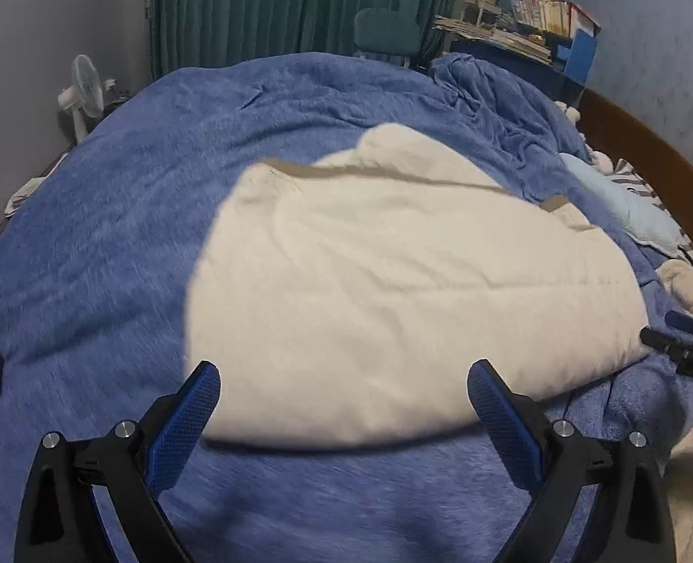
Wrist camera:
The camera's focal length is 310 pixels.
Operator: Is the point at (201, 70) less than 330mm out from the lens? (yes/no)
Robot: No.
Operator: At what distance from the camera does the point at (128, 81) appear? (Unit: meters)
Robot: About 1.588m.
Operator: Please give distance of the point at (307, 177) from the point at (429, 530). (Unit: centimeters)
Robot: About 36.8cm.
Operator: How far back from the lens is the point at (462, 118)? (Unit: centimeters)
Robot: About 77.1cm.
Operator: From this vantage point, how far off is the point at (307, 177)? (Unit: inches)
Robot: About 13.6in.
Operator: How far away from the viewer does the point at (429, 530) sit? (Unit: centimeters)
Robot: About 16.0cm.
